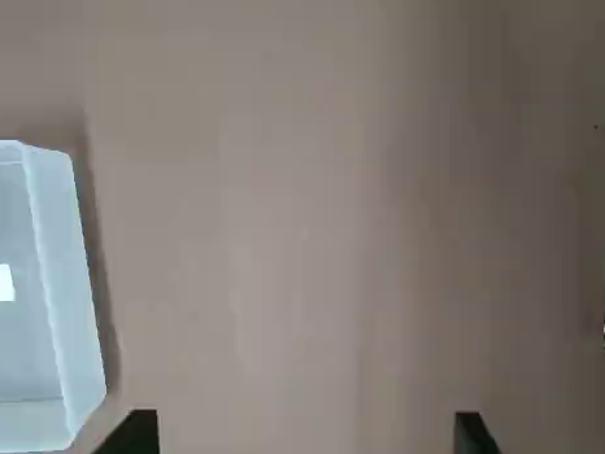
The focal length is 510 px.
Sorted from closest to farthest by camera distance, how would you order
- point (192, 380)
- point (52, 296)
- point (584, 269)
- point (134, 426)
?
point (134, 426), point (52, 296), point (584, 269), point (192, 380)

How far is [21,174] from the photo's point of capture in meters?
0.60

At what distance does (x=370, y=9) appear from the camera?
1.823 ft

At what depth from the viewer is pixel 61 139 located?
598 millimetres

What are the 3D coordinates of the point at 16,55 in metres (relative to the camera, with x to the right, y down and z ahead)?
(-0.318, -0.191, 0.592)

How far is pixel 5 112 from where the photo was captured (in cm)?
60.0

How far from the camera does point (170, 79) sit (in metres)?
0.58

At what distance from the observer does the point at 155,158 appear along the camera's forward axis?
592 millimetres

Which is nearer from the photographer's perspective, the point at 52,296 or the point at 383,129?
the point at 52,296

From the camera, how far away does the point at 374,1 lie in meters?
0.56

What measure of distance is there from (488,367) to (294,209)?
0.30 metres

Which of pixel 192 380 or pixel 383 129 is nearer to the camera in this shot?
pixel 383 129

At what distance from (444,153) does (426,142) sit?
2.5 centimetres

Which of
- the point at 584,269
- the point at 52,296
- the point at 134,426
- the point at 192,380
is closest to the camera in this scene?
the point at 134,426

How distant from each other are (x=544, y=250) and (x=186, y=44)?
0.47 metres

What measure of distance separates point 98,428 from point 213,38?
494 millimetres

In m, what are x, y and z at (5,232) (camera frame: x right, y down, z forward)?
(-0.348, 0.008, 0.613)

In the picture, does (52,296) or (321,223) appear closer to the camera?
(52,296)

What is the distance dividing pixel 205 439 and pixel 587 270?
509 millimetres

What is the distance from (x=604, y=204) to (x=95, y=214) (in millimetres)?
591

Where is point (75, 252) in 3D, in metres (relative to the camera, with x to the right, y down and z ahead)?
(-0.256, 0.029, 0.587)

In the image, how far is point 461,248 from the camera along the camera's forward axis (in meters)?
0.58

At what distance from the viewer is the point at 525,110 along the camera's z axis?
55.4 centimetres
